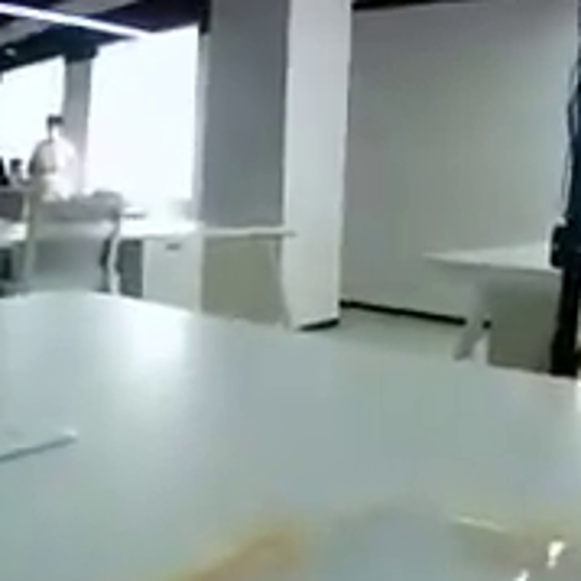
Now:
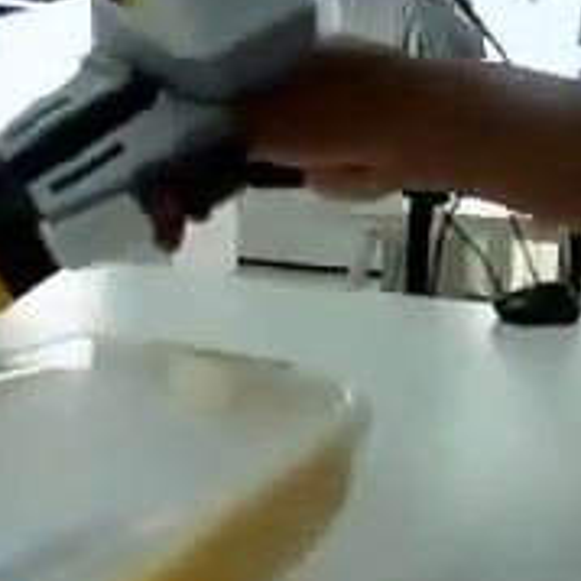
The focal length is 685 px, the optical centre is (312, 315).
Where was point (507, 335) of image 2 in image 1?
out of view
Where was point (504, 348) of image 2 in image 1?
out of view
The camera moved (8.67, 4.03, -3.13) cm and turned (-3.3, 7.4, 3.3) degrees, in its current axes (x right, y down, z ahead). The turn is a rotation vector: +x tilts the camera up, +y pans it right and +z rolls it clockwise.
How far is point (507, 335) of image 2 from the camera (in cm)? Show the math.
Same point in image 1: out of view, so can't triangulate
Depth by eye ≈ 60.0 cm
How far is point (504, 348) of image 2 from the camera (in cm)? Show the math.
Same point in image 1: out of view, so can't triangulate
Depth by eye ≈ 56.2 cm
